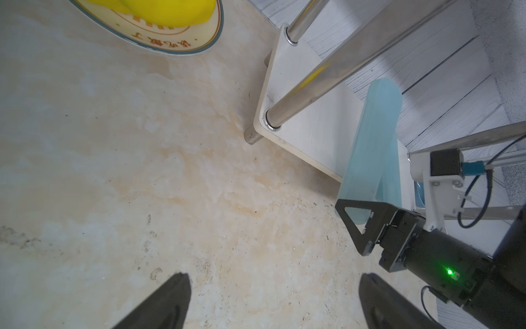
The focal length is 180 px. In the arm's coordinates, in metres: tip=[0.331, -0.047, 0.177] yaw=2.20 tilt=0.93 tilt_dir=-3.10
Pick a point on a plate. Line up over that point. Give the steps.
Plate: at (189, 40)
Going straight down, the gripper lands at: (190, 249)
Gap right in the image ≈ -0.032 m
Gap up in the image ≈ 0.260 m
Image right, in the arm's axes = (cos(yaw), sin(yaw)) = (cos(2.20), sin(2.20)) = (-0.589, 0.808)
Image up, in the arm's axes = (-sin(yaw), cos(yaw)) = (-0.808, -0.589)
Move = gap right * image right + gap up * image up = -0.032 * (-0.589, 0.808) + 0.260 * (-0.808, -0.589) = (-0.191, -0.179) m
Goal = tip + move = (0.331, -0.047) + (-0.191, -0.179) = (0.140, -0.226) m
Distance to move = sqrt((-0.191)^2 + (-0.179)^2) = 0.262 m
Already lined up (within 0.02 m)? 0.262 >= 0.02, so no
